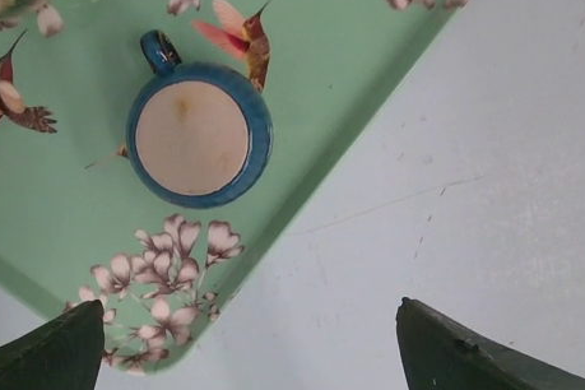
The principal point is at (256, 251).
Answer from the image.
> What would the camera-frame (x right, y down, z forward) coordinates of the hummingbird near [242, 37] be, in centimetres, if you shifted the origin to the gripper's fingertips?
(-0.7, -15.3, 16.6)
